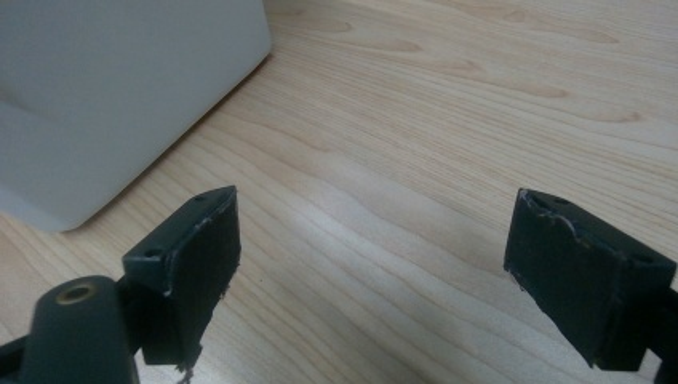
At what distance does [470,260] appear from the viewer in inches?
5.35

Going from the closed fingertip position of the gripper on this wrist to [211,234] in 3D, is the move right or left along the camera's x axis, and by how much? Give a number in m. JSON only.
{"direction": "left", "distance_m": 0.038}

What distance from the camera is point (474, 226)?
14.4 cm

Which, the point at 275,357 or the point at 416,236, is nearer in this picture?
the point at 275,357

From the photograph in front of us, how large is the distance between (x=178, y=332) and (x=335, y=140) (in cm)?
12.5

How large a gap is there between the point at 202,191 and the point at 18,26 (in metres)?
0.085

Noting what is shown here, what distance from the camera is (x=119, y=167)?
156mm

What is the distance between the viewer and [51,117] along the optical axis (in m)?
0.124

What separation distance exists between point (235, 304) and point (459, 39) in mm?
195

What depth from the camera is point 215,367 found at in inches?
4.81

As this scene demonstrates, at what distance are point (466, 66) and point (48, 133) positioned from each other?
199 millimetres

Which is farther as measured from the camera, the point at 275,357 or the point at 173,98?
the point at 173,98

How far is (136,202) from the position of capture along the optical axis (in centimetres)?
16.5

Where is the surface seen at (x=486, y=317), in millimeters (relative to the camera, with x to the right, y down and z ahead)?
(53, 45, 124)

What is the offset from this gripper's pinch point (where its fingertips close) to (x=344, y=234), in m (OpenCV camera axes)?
(-0.006, 0.011, 0.034)

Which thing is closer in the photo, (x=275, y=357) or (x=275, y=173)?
(x=275, y=357)

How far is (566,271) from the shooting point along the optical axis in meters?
0.075

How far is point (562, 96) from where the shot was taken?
7.07 inches

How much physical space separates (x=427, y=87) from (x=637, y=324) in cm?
15.2

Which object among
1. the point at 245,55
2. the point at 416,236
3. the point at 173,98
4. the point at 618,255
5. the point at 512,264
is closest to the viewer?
the point at 618,255

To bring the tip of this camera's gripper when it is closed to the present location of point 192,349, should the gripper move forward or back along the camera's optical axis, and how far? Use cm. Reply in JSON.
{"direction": "back", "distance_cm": 4.0}

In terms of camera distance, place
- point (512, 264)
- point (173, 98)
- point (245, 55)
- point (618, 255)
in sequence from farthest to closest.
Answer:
1. point (245, 55)
2. point (173, 98)
3. point (512, 264)
4. point (618, 255)

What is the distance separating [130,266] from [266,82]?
163 mm

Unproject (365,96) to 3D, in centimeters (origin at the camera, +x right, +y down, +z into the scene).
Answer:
(1.5, -5.2, 19.1)

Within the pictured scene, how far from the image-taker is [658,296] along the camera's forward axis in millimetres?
62

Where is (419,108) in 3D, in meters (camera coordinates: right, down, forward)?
(0.043, -0.044, 0.183)

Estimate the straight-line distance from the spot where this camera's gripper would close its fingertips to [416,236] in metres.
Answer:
0.041
